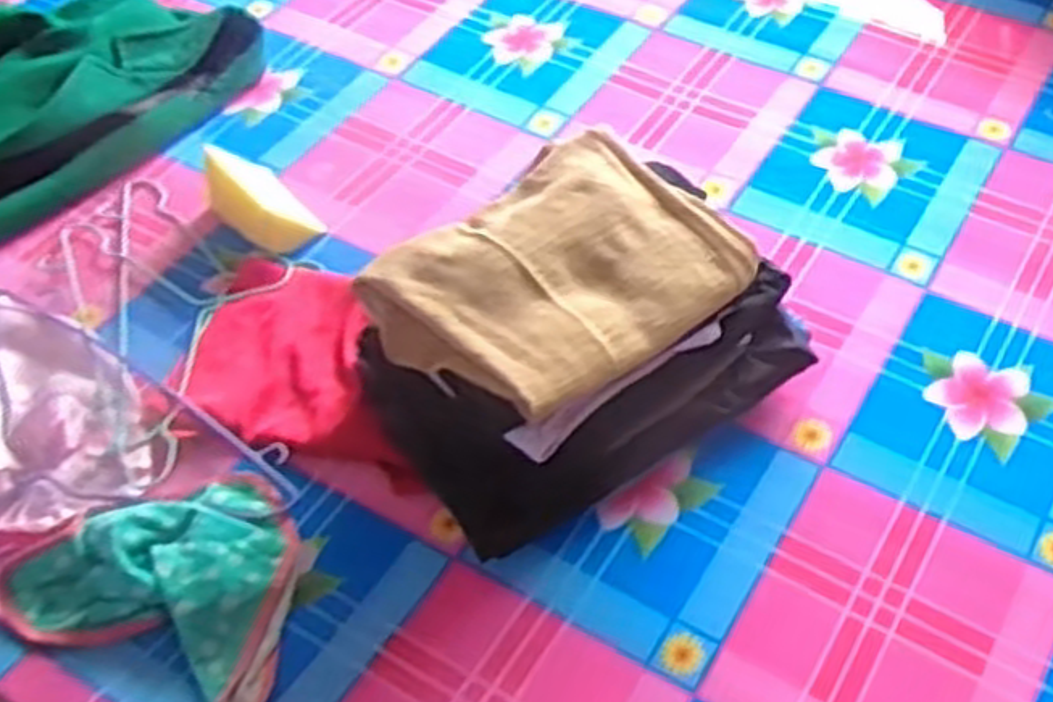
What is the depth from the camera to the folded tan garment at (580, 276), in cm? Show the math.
Edges: (414, 371), (690, 192)
True size parallel to the image plane ≈ 28.1 cm
Size in the image = sqrt((690 - 414)^2 + (371 - 192)^2) = 329 px
Focal length ≈ 1120 px
Distance = focal length * true size / size in the image = 1120 * 28.1 / 329 = 95.7 cm
